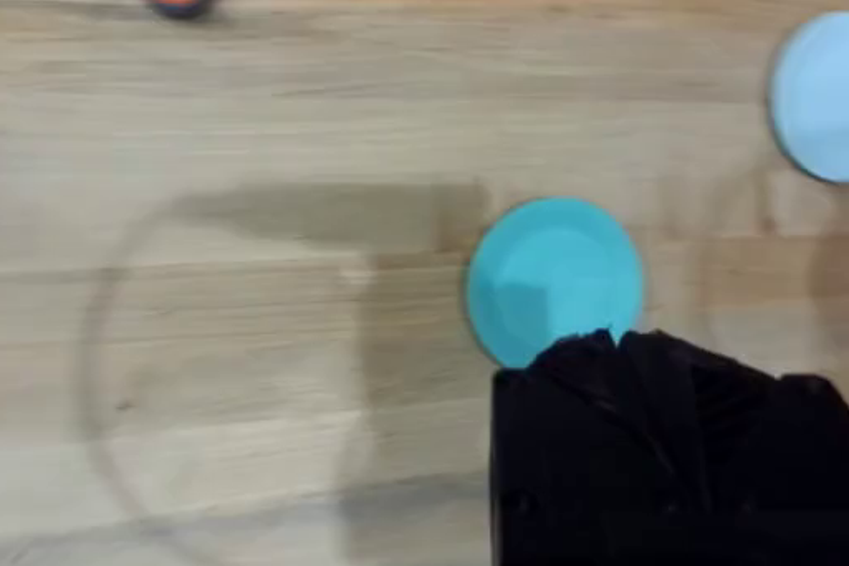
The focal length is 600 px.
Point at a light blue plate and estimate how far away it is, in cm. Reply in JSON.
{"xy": [555, 287], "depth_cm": 37.9}
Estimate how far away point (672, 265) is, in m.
0.401
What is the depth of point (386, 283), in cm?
35.8
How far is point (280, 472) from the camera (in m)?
0.350
